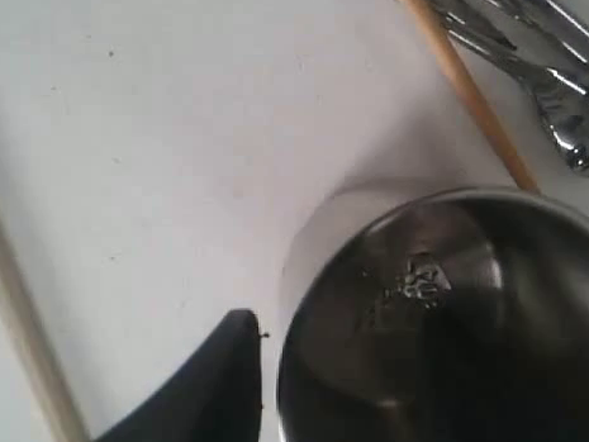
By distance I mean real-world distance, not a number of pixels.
How far is the spot at pixel (x=319, y=0) located from the spot at pixel (x=143, y=289)? Tell me briefly.
Answer:
Somewhere around 10cm.
What's the camera depth reading for the spot at pixel (x=570, y=171)? Tell me briefly.
Answer:
20cm from the camera.
Is the spot at pixel (x=143, y=289) nearer than 30cm to the camera or not?
Answer:
yep
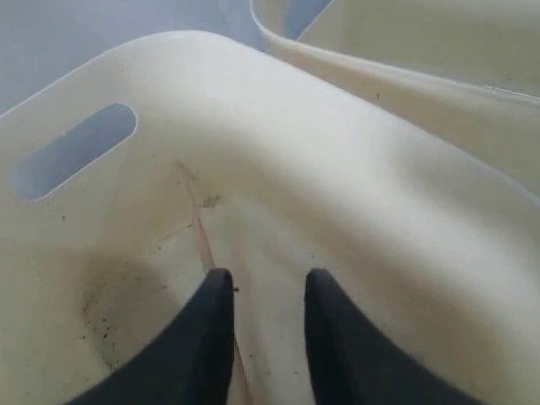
How far is the cream plastic triangle-marked bin at (x=273, y=138) located from the thin wooden chopstick at (x=201, y=234)? Tell me briefly.
Answer:
Somewhere around 12cm.
What's the camera depth reading for the cream plastic triangle-marked bin at (x=273, y=138)? Tell me briefly.
Answer:
24cm from the camera.
Is the spot at pixel (x=473, y=132) nearer than 40cm to the camera or not?
Answer:
yep
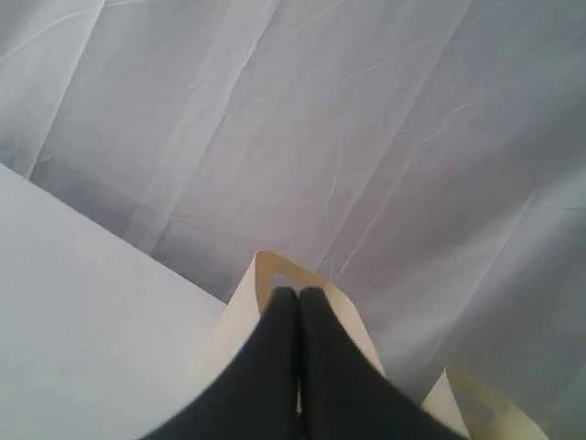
How far is the spot at pixel (x=281, y=203) located from the cream tub at (x=265, y=269)? Tell me briefly.
Answer:
Somewhere around 16cm.
What's the camera depth reading for the cream tub at (x=265, y=269)? Tell me briefly.
Answer:
67cm from the camera.
Is the spot at pixel (x=146, y=71) nearer than 100cm to the camera or not?
Answer:
yep
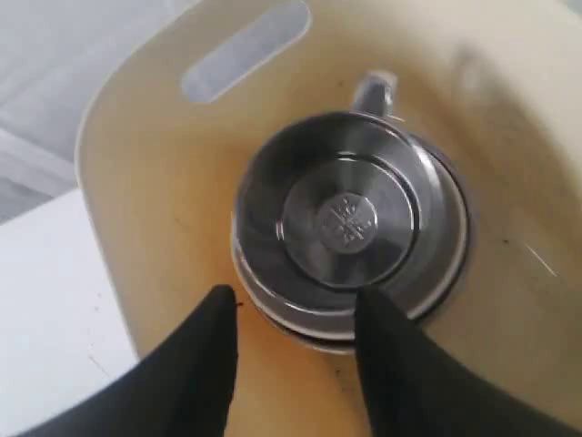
How far is the spot at pixel (x=556, y=268) located from the spot at pixel (x=463, y=21)? Tell me briefly.
Answer:
Somewhere around 14cm.
What's the camera depth reading for the spot at pixel (x=169, y=191)? Tell me briefly.
Answer:
23cm from the camera.
Is the spot at pixel (x=25, y=199) nearer than 60cm to the camera or not?
Answer:
yep
